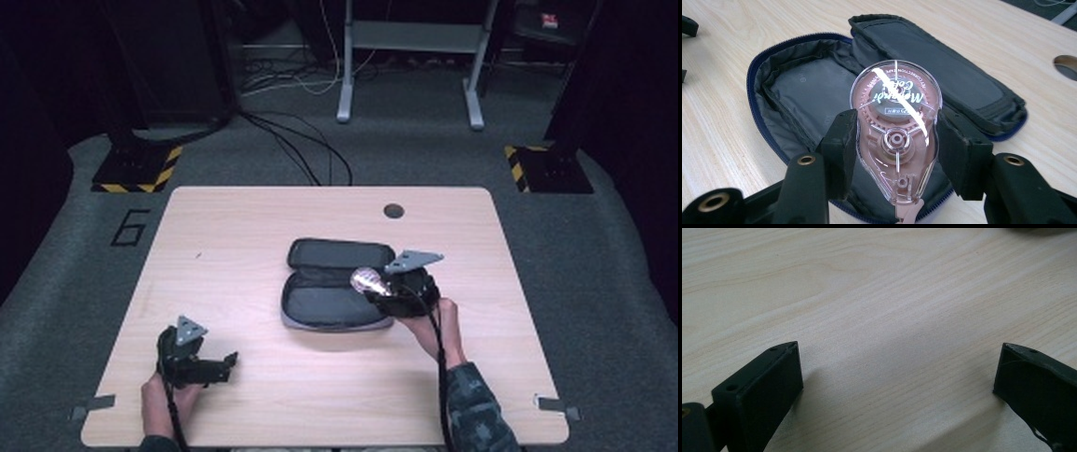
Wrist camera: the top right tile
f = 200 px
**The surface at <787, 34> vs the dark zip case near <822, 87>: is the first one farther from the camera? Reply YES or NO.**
YES

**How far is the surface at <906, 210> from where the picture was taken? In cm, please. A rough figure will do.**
7 cm

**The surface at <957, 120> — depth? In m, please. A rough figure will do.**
0.08 m

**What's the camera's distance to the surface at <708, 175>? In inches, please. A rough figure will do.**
7 in

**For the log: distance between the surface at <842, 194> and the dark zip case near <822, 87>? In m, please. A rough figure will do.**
0.17 m

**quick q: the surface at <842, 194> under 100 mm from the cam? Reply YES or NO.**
YES

